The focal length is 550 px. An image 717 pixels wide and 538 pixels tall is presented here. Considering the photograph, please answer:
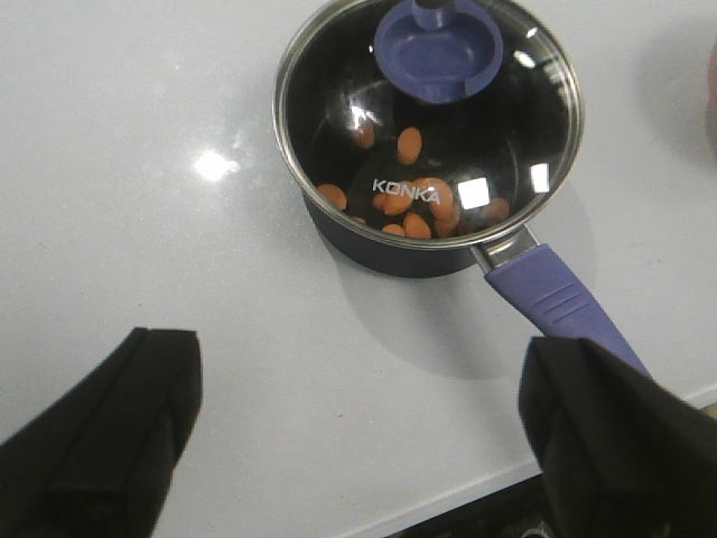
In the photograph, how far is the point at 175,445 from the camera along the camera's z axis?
0.098m

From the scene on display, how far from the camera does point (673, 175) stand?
0.396 m

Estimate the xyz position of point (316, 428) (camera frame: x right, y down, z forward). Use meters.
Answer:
(-0.027, 0.114, 0.346)

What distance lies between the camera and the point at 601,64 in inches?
16.77

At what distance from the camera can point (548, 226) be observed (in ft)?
1.266

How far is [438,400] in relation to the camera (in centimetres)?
35.2

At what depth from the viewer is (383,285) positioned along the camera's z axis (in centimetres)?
37.5

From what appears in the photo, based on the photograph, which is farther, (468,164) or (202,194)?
(202,194)

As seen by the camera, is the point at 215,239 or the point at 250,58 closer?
the point at 215,239

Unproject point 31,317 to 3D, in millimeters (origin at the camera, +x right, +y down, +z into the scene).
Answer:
(-214, 47, 364)

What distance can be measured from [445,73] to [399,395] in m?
0.197

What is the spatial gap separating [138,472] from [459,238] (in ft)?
0.758

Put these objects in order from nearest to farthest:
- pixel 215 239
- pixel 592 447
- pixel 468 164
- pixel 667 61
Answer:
1. pixel 592 447
2. pixel 468 164
3. pixel 215 239
4. pixel 667 61

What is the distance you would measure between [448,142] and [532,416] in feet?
0.827

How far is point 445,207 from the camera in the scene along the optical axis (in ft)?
1.131

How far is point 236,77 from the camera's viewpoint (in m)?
0.422

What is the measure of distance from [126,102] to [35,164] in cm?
7.7

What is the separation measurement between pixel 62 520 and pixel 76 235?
34.9 cm

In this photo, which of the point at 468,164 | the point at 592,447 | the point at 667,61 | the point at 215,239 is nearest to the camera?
the point at 592,447

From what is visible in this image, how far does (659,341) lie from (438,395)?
0.148 metres

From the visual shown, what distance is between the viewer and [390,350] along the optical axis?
0.361 metres

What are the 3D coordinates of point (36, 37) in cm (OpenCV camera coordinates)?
(-24.8, -16.1, 42.9)

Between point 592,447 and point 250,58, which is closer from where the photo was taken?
point 592,447
